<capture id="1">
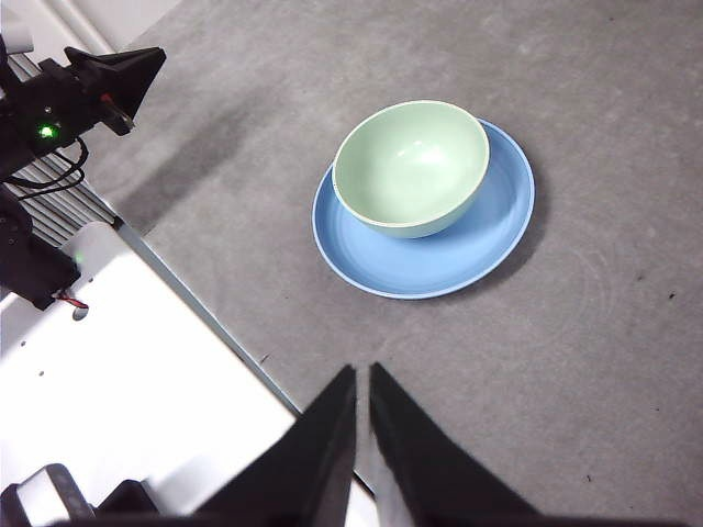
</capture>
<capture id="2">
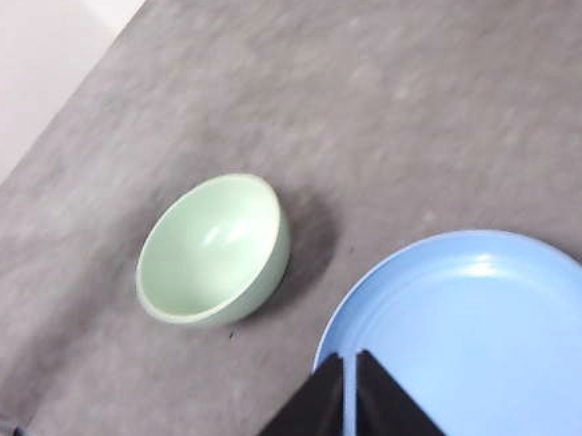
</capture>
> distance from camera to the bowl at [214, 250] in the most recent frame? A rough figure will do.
562 millimetres
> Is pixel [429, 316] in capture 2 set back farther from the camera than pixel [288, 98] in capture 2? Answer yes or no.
no
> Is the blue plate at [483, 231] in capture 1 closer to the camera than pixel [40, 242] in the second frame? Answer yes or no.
yes
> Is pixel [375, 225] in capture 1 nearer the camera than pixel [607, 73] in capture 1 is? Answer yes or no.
yes
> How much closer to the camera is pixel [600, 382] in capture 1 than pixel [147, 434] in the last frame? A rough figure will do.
130 millimetres
